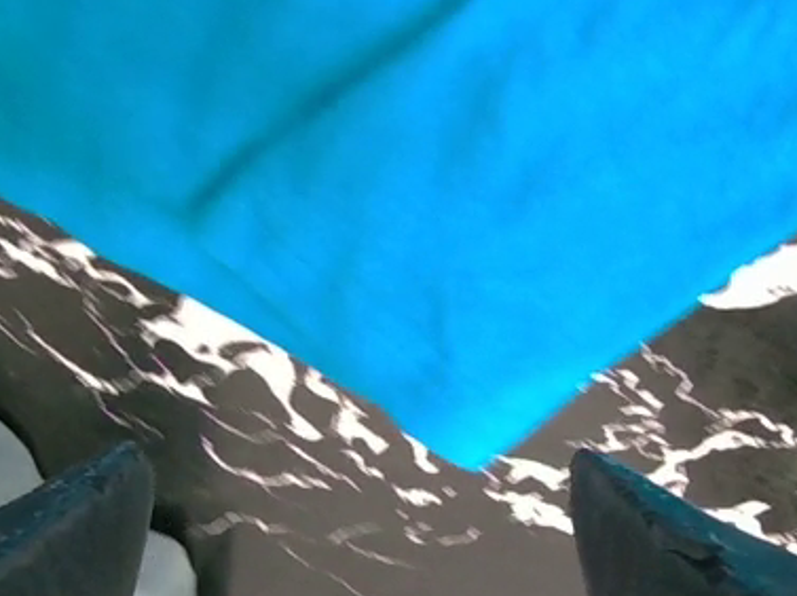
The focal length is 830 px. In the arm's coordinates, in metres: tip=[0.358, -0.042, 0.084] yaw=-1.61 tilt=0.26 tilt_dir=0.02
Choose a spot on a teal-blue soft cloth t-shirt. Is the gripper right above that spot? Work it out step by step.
Teal-blue soft cloth t-shirt: pixel (445, 115)
Where the gripper would land: (372, 288)
Offset right in the image ≈ 0.015 m
Offset up in the image ≈ 0.043 m
Image right, in the arm's axes = (cos(yaw), sin(yaw)) = (cos(-1.61), sin(-1.61)) = (-0.039, -0.999)
Image up, in the arm's axes = (-sin(yaw), cos(yaw)) = (0.999, -0.039)
Move = offset right × image right + offset up × image up = 0.015 × (-0.039, -0.999) + 0.043 × (0.999, -0.039) = (0.042, -0.017) m
Goal = tip + move = (0.358, -0.042) + (0.042, -0.017) = (0.400, -0.059) m
Distance to move = √(0.042² + (-0.017)²) = 0.045 m
Lined up (within 0.02 m)? 0.045 ≥ 0.02, so no
